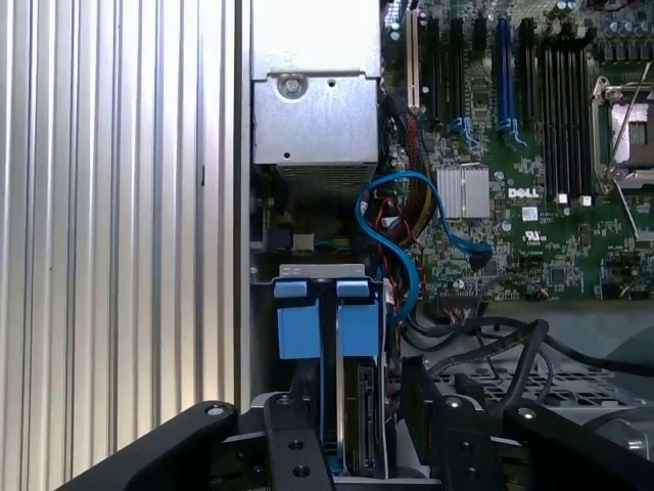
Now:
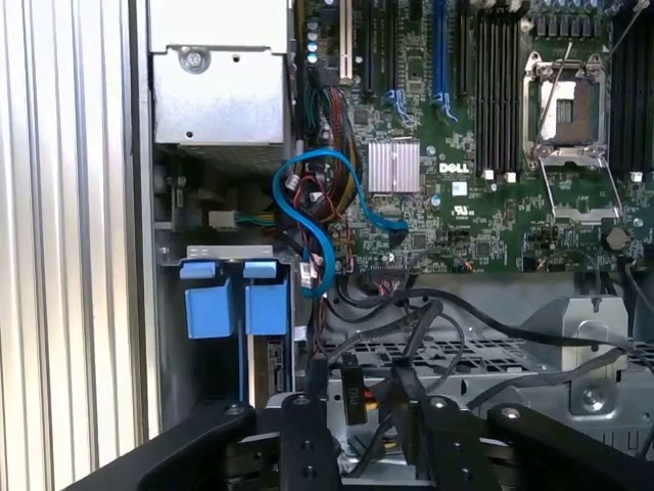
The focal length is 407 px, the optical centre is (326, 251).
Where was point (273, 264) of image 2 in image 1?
[365, 283]
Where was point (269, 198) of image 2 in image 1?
[340, 223]
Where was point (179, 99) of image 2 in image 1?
[277, 122]
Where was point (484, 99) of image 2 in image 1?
[553, 124]
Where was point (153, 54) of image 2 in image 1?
[254, 82]
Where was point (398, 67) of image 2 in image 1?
[463, 95]
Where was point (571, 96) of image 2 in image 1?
[644, 118]
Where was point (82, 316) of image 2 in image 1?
[151, 343]
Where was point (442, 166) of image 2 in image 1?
[511, 191]
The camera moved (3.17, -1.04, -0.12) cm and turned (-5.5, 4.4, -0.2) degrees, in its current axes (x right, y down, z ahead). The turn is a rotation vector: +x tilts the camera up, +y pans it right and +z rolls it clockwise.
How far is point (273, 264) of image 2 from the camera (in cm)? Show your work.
In image 1: (365, 283)
Lens distortion: small
With the camera's turn undone = (365, 283) rotated by (5.5, -4.4, 0.2) degrees = (333, 244)
Shift in x = 333 − 273 = 60 px
Pixels from centre = 333 − 326 = 7 px
Depth = (focal length × move right − pixels from centre × move ahead) / shift = (407 × 3.17 − 7 × (-0.12)) / 60 = (1290.19 − (-0.84)) / 60 = 1291.03 / 60 = 21.5 cm
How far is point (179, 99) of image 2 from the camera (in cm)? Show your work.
In image 1: (277, 122)
Lens distortion: small
With the camera's turn undone = (277, 122) rotated by (5.5, -4.4, 0.2) degrees = (243, 75)
Shift in x = 243 − 179 = 64 px
Pixels from centre = 243 − 326 = -83 px
Depth = (focal length × move right − pixels from centre × move ahead) / shift = (407 × 3.17 − (-83) × (-0.12)) / 64 = (1290.19 − 9.96) / 64 = 1280.23 / 64 = 20.0 cm
